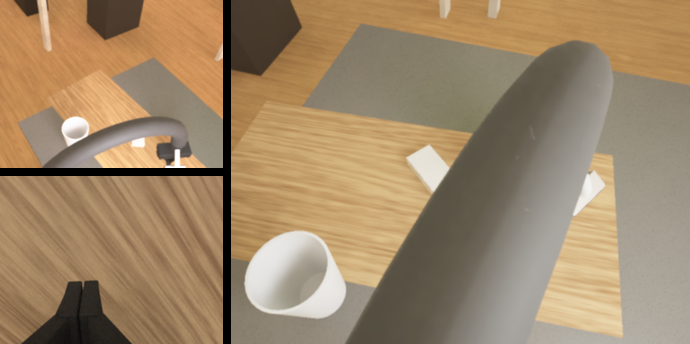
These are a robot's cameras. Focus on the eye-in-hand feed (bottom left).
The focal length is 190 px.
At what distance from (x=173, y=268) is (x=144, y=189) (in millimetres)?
52

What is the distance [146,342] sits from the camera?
148mm

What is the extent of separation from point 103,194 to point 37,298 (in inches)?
3.31

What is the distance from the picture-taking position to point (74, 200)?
0.101 meters

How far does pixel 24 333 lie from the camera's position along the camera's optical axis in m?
0.144

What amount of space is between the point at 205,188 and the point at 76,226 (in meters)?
0.072

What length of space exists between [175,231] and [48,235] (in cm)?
7.5

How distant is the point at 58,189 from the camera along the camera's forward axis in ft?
0.323

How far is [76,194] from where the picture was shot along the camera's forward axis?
100 mm

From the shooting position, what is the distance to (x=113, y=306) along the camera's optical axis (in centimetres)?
13.3

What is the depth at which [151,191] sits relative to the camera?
100mm

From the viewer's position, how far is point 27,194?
0.099 meters

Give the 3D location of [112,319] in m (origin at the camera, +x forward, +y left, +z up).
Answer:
(0.138, -0.001, -0.044)

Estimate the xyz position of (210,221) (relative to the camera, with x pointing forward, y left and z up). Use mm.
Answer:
(107, -55, 22)

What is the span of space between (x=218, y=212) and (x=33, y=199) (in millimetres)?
102

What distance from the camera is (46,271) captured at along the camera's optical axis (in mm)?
120

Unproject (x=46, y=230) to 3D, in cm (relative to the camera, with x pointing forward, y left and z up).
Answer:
(10.8, 3.9, 1.8)
